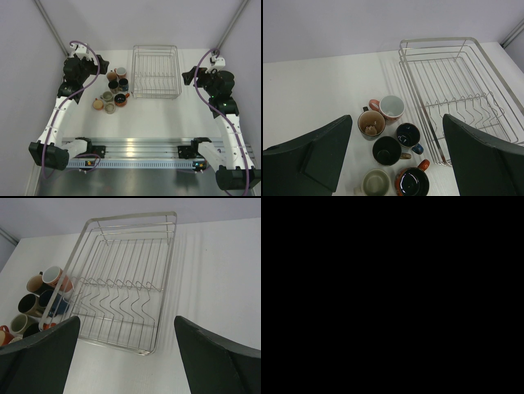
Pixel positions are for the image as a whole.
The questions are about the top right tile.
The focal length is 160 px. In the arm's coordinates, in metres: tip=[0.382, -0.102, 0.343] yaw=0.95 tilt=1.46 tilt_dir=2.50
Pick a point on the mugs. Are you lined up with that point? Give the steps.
Mugs: pixel (392, 106)
Where the gripper would land if it went straight down: (377, 169)
Error right in the image ~ 0.028 m
Error up in the image ~ 0.158 m
Image right, in the arm's axes = (cos(yaw), sin(yaw)) = (cos(0.95), sin(0.95)) = (0.582, 0.813)
Image up, in the arm's axes = (-sin(yaw), cos(yaw)) = (-0.813, 0.582)
Move = error right * image right + error up * image up = 0.028 * (0.582, 0.813) + 0.158 * (-0.813, 0.582) = (-0.112, 0.115) m
Goal = tip + move = (0.382, -0.102) + (-0.112, 0.115) = (0.270, 0.013) m
Distance to move = sqrt((-0.112)**2 + 0.115**2) = 0.161 m
Lined up (within 0.02 m)? 0.161 >= 0.02, so no
